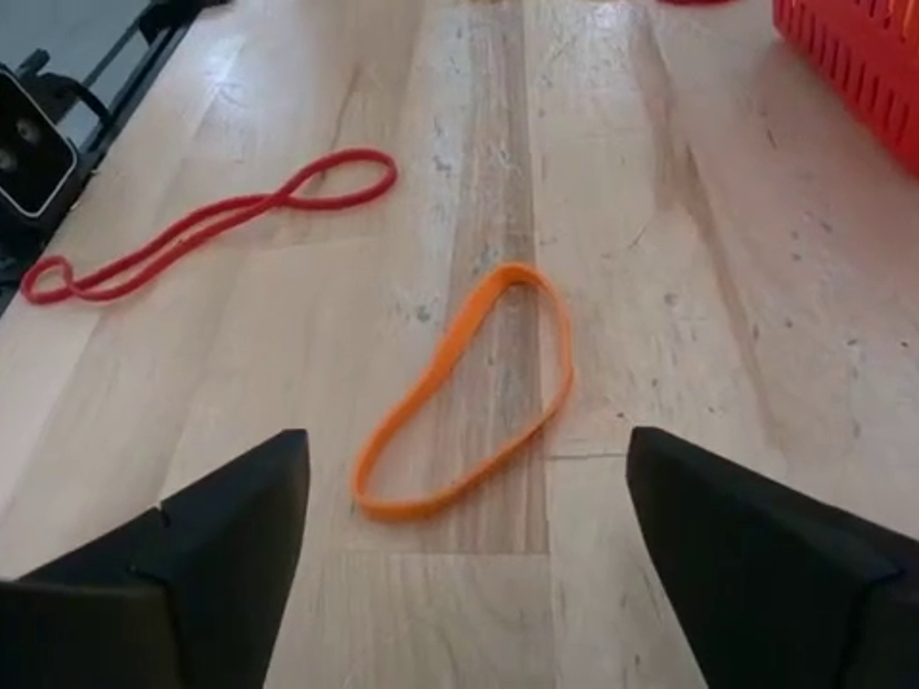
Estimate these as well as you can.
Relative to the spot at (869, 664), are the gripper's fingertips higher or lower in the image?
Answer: The gripper's fingertips are higher in the image.
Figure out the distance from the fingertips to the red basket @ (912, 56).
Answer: The gap is 0.142 m.
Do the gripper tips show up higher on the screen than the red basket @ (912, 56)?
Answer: No.
